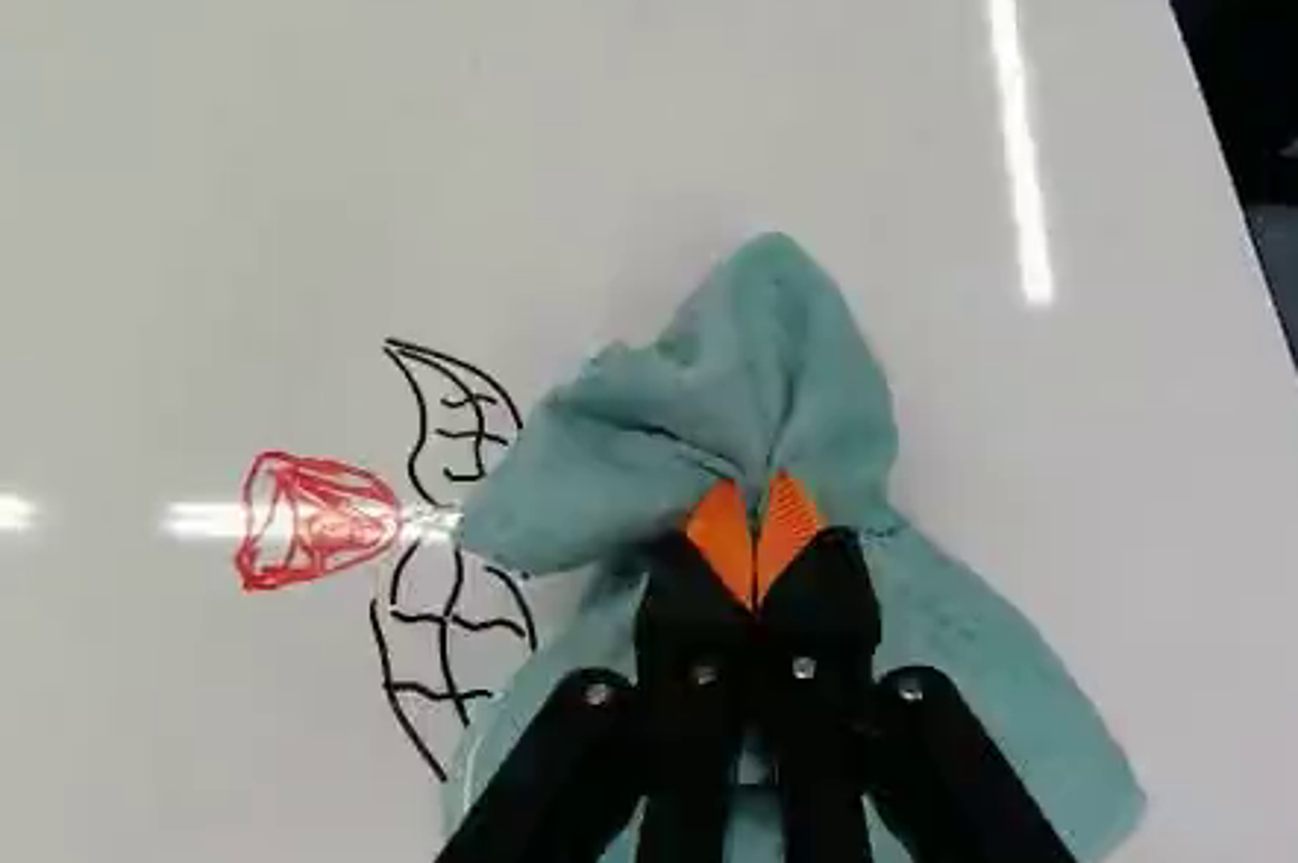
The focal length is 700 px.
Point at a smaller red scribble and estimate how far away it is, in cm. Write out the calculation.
Position in the image: (321, 515)
Endpoints: (245, 521), (400, 521)
Apparent size = 400 − 245 = 155 px
Physical size ≈ 5.3 cm
Depth = focal length × physical size / apparent size = 700 × 5.3 / 155 = 23.9 cm
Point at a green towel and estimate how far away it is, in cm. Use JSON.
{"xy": [764, 383], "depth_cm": 19.9}
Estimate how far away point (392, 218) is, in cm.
28.4
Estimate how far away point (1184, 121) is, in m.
0.323
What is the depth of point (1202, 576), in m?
0.246
